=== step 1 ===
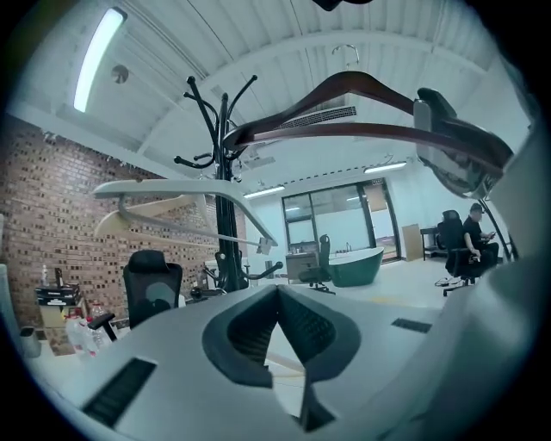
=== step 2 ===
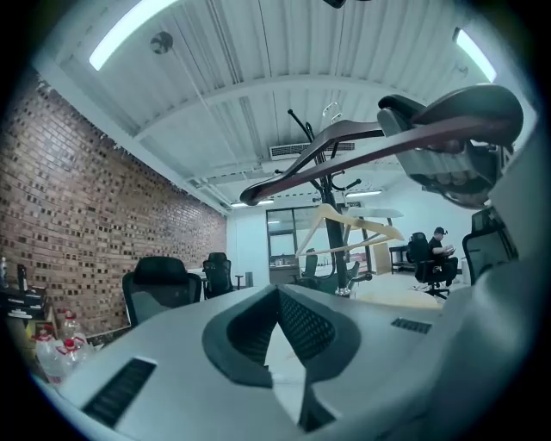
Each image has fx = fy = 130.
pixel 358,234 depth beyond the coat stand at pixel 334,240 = 452 centimeters.
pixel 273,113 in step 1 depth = 196 centimeters.
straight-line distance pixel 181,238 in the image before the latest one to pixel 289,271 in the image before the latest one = 309 centimeters.
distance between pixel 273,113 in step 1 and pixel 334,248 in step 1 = 449 centimeters.
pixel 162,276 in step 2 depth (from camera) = 69 centimeters.
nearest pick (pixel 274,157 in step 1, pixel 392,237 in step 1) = Pixel 274,157 in step 1.
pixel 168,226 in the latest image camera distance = 236 centimeters.
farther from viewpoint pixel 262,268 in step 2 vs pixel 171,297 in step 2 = Pixel 262,268 in step 2.
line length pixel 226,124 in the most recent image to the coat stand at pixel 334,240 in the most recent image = 253 centimeters.
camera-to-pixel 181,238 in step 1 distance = 270 centimeters.
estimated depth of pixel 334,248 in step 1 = 453 centimeters.
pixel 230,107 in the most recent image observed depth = 164 centimeters.
